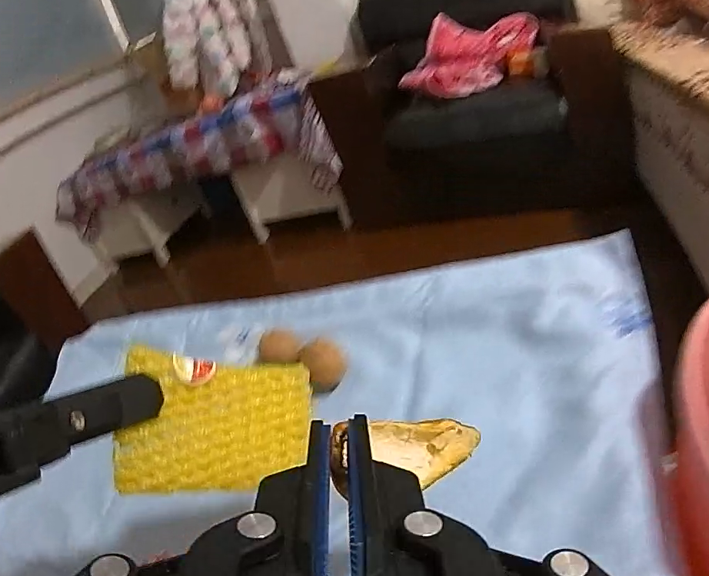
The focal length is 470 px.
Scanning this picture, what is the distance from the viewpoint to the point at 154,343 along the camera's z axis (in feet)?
1.399

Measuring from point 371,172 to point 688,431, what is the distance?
53.08 inches

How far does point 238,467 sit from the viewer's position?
16.2 cm

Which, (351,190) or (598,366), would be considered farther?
(351,190)

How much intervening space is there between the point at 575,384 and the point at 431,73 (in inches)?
51.82

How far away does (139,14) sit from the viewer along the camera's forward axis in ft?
6.795

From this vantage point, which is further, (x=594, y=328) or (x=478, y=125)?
(x=478, y=125)

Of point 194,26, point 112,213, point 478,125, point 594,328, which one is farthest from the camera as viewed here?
point 112,213

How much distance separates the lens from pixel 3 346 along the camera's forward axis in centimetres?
96.6

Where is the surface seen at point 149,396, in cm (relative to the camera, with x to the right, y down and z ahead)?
(-7.5, 3.9, 16.0)

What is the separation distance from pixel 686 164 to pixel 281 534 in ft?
3.453

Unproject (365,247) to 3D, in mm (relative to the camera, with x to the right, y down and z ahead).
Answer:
(36, -131, 1522)

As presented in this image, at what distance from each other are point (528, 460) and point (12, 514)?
39.7cm

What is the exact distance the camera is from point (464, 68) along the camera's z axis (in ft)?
4.537

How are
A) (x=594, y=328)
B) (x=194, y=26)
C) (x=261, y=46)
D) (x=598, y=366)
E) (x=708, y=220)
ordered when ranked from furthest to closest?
(x=261, y=46) → (x=194, y=26) → (x=708, y=220) → (x=594, y=328) → (x=598, y=366)

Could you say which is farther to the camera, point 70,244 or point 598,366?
point 70,244

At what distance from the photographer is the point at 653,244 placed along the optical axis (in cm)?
107.3

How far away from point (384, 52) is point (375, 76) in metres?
0.219

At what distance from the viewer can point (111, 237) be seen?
1.998 meters

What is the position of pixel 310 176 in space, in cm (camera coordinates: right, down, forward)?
(-14.8, -37.8, 157.5)

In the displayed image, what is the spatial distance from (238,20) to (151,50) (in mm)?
378

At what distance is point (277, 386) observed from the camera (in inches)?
7.49

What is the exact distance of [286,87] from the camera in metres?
1.471
